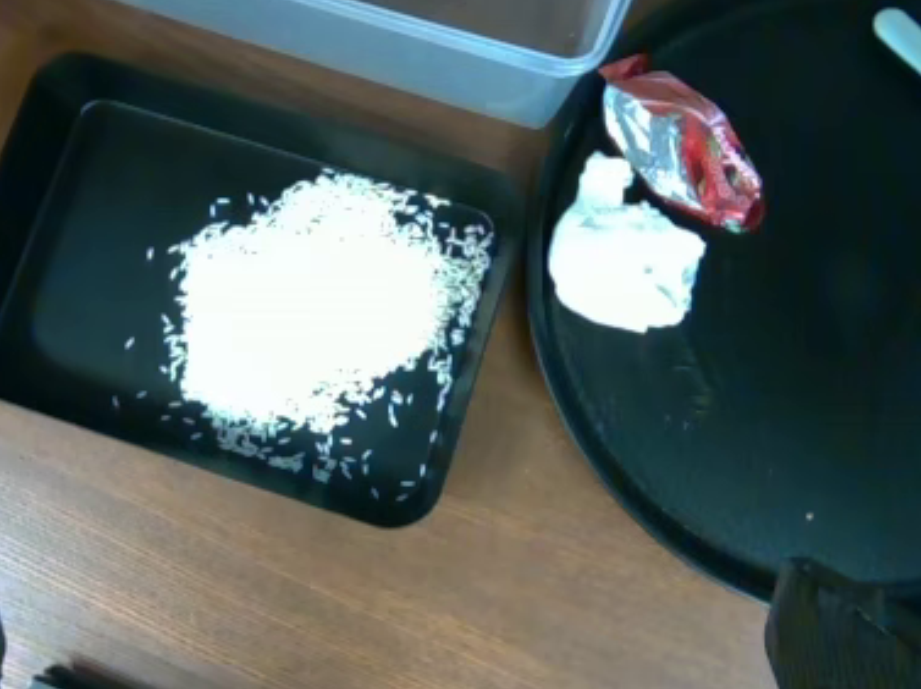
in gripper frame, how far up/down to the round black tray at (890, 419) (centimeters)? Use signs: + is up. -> -15.5
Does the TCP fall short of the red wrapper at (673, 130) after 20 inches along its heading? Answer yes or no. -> No.
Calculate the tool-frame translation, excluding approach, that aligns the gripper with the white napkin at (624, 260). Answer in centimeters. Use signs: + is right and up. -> 11.8, -7.6
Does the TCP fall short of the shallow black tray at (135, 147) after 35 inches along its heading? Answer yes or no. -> No.
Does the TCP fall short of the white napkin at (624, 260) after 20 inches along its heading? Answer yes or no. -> No.
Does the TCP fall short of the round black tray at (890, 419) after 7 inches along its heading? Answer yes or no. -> Yes.
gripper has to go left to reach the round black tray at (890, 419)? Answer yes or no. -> No.
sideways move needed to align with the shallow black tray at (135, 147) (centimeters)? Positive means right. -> -14.4
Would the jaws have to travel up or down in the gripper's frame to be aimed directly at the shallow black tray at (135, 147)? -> down
